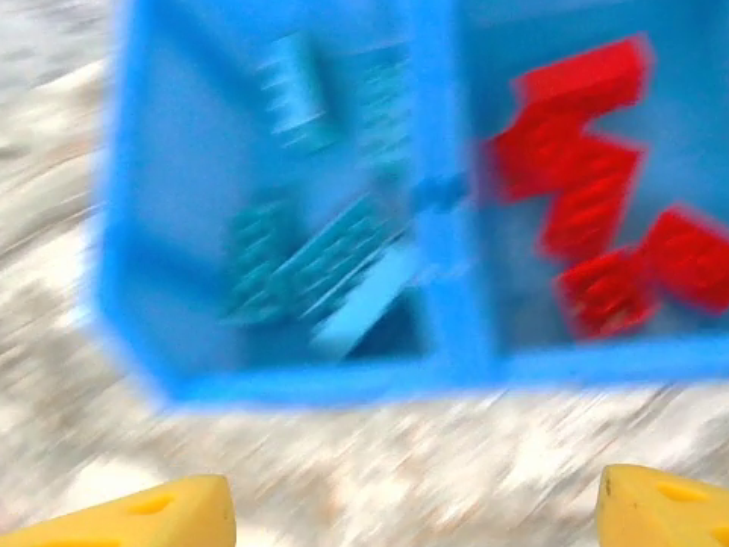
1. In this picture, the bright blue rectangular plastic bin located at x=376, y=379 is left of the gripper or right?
Left.
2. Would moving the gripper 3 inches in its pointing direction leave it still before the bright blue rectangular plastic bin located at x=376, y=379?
Yes.
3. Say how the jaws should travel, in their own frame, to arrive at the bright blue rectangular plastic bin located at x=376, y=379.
Left: 0.6 inches / down: 3.2 inches / forward: 5.8 inches.
